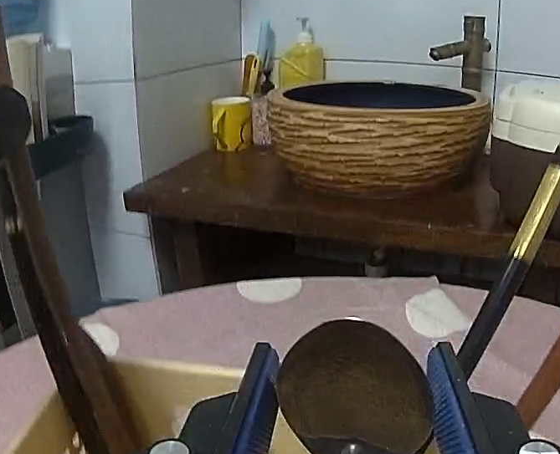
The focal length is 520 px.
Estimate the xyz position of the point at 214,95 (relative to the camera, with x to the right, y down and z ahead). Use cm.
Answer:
(-14.8, -28.7, 110.3)

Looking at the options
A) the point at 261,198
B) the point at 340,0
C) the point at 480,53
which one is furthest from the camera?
the point at 340,0

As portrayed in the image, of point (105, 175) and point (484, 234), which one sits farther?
point (105, 175)

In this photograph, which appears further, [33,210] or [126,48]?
[126,48]

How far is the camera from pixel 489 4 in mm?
933

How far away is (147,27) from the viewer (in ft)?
2.82

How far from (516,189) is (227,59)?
0.75 m

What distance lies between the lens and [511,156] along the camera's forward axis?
600 millimetres

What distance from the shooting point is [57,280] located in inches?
6.42

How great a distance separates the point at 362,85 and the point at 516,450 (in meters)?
0.98

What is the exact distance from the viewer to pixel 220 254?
37.22 inches

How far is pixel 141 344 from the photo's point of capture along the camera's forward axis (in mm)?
450

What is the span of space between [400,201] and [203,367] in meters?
0.62

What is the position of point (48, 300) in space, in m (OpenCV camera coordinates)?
(-0.079, 0.024, 0.160)

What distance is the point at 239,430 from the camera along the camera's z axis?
88 millimetres

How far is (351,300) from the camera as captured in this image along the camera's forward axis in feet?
1.66

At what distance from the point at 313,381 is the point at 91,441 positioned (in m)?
0.11

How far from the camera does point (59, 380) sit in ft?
0.54

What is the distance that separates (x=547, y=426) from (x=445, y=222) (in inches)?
15.62

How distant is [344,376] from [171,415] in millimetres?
105

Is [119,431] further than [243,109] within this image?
No

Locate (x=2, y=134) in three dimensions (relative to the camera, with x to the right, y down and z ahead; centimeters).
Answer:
(-6.9, -2.2, 11.3)

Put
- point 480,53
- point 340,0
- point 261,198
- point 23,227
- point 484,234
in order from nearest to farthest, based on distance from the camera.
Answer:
1. point 23,227
2. point 484,234
3. point 261,198
4. point 480,53
5. point 340,0
